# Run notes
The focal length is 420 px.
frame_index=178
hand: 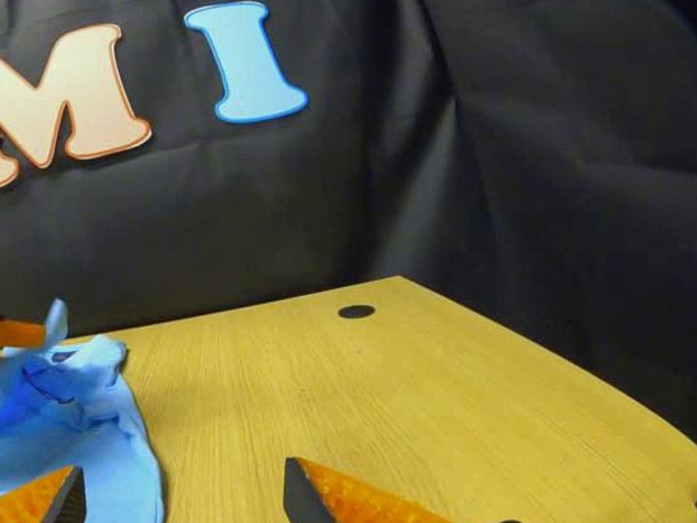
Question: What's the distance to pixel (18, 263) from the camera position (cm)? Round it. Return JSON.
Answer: {"estimate_cm": 53}

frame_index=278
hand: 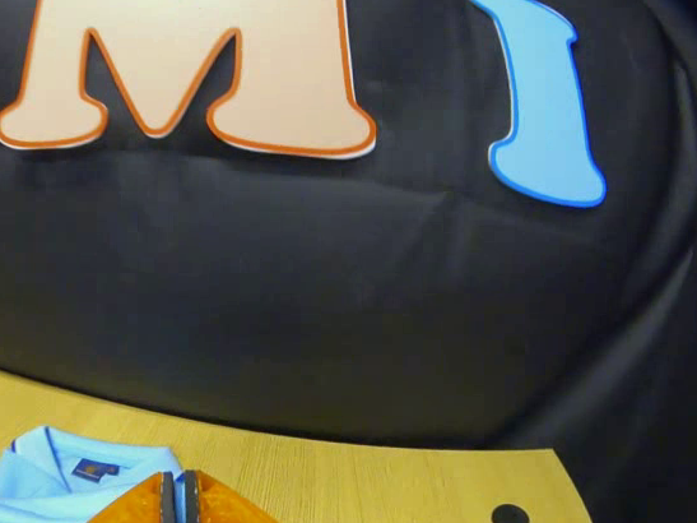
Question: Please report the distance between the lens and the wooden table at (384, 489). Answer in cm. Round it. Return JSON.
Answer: {"estimate_cm": 37}

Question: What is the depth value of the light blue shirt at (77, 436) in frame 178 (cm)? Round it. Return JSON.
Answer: {"estimate_cm": 28}

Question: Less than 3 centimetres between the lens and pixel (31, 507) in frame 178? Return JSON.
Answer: {"estimate": false}

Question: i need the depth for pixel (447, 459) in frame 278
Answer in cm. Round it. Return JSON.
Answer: {"estimate_cm": 45}

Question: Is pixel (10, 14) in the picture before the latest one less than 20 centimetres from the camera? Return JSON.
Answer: {"estimate": false}

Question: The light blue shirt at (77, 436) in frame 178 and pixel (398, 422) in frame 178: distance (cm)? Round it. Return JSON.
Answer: {"estimate_cm": 29}

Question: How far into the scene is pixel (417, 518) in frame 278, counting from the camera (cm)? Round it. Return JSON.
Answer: {"estimate_cm": 33}

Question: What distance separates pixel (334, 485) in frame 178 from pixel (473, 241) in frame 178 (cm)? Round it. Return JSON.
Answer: {"estimate_cm": 75}

